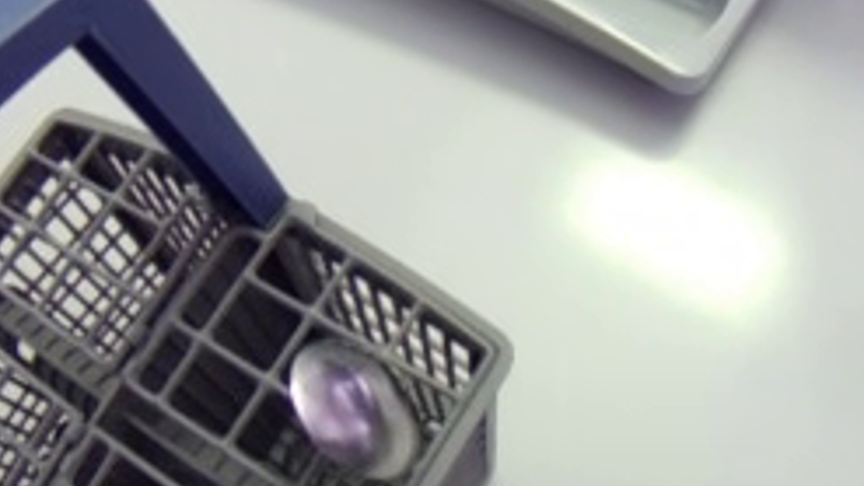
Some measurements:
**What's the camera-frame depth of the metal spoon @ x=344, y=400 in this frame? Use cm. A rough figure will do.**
15 centimetres.

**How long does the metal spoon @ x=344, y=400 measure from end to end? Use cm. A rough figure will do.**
3 centimetres.

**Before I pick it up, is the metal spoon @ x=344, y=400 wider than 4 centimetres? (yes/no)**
No.

